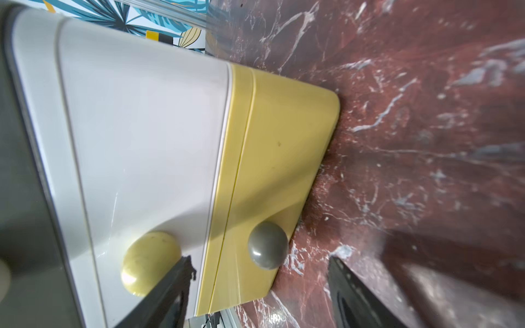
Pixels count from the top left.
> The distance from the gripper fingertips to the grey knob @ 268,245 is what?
2.6 cm
